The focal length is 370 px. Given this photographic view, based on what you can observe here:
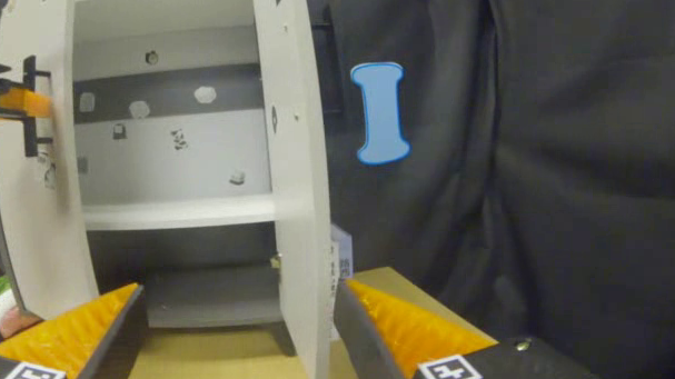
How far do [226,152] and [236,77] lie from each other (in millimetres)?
204

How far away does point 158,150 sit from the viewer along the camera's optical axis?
2.425ft

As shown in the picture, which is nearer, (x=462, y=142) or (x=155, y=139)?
(x=155, y=139)

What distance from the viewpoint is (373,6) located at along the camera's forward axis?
84.7 cm

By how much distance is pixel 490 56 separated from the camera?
0.951 metres

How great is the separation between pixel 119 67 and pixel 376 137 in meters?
0.684

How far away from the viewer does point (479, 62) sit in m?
0.961

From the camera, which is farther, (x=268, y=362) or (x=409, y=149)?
(x=409, y=149)

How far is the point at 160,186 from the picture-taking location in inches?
29.72

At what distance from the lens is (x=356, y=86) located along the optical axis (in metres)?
0.886

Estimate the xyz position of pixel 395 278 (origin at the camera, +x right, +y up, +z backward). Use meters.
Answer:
(0.177, -0.290, -0.998)

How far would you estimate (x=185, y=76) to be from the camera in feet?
2.376

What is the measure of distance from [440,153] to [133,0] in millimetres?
884

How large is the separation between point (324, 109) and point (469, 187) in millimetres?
535

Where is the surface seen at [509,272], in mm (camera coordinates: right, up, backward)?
(605, -332, -1092)

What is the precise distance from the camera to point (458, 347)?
105 mm

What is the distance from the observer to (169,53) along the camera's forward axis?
70.0 centimetres

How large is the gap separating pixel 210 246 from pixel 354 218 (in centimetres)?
39.7

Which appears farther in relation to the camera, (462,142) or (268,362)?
(462,142)

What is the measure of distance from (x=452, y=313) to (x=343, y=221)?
0.418 m

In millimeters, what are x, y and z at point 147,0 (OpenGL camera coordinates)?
(-321, 383, -481)
